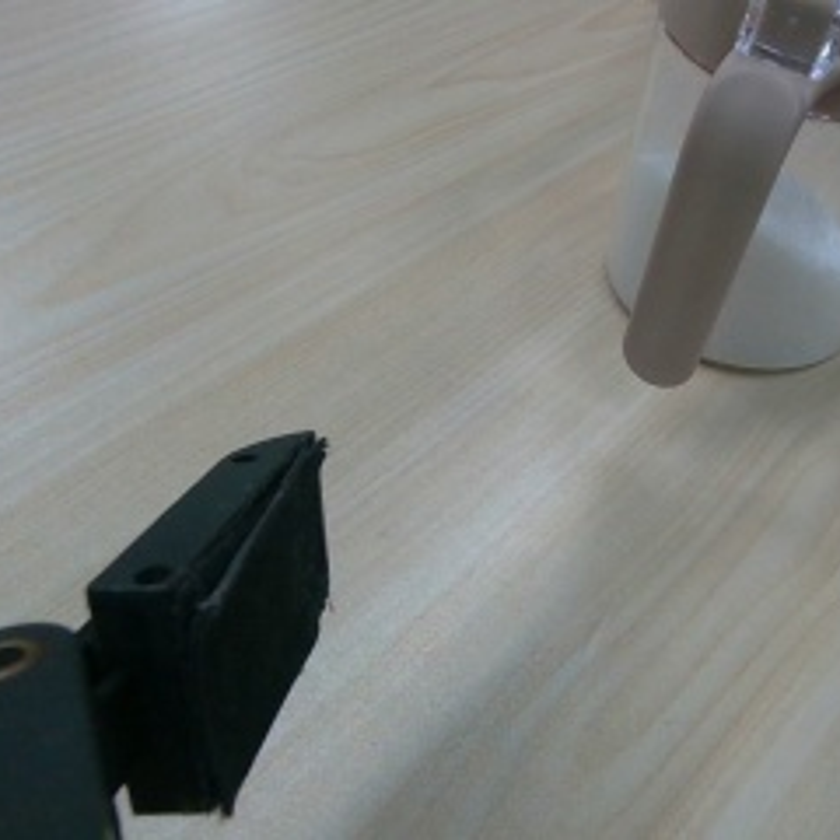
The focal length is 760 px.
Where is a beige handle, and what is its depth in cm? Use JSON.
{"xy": [754, 99], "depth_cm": 12.9}
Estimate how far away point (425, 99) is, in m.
0.282
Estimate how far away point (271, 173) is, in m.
0.244
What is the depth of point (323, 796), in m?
0.134
